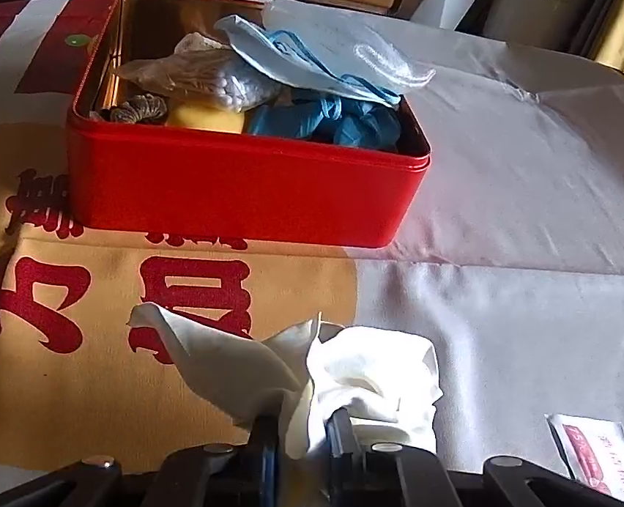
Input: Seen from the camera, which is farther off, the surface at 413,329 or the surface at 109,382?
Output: The surface at 413,329.
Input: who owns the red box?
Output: Can't tell who owns it from the photo.
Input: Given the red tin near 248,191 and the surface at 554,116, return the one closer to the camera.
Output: The red tin near 248,191.
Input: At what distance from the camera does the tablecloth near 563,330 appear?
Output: 11.6 inches.
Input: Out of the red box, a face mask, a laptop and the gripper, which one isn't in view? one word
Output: Laptop
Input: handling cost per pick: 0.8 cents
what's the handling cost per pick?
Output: 0.8 cents
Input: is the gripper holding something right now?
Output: Yes, a whitish cloth-like item
